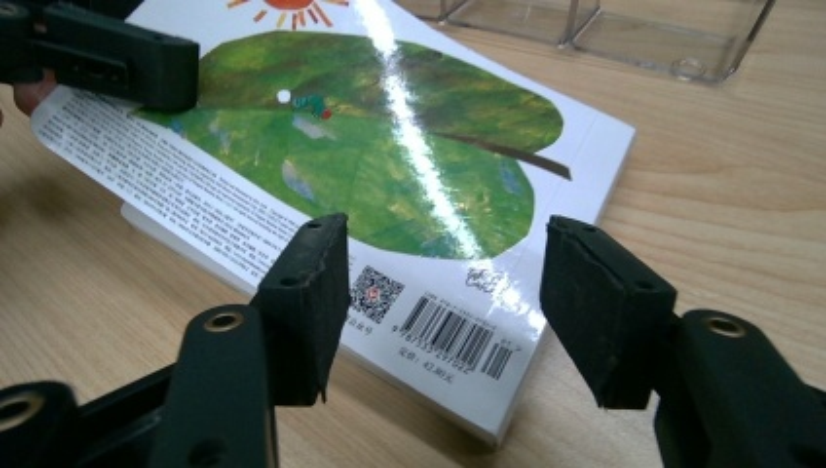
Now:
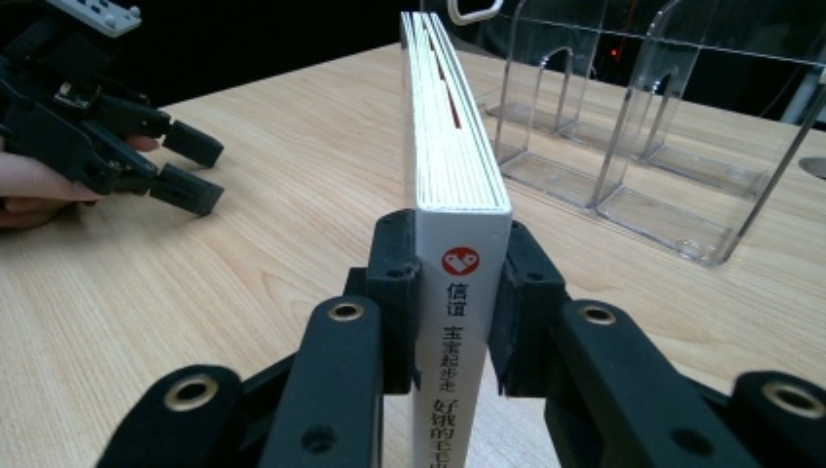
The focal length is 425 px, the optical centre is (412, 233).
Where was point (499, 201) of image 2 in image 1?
moved
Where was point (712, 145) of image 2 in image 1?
out of view
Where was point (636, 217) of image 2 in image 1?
[620, 45]
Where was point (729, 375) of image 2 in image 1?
[751, 202]
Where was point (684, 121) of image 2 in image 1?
out of view
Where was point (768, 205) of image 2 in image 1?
[777, 5]
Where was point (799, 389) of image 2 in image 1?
on the gripper
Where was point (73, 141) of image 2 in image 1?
out of view
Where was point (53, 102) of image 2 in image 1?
out of view
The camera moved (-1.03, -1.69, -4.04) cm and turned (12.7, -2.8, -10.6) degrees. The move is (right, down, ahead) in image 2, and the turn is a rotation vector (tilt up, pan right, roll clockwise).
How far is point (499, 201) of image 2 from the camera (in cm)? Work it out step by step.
Same point in image 1: it moved, so can't triangulate
Estimated depth ≈ 7.7 cm
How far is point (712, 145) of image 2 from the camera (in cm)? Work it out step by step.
Same point in image 1: out of view, so can't triangulate
Estimated depth ≈ 37.3 cm
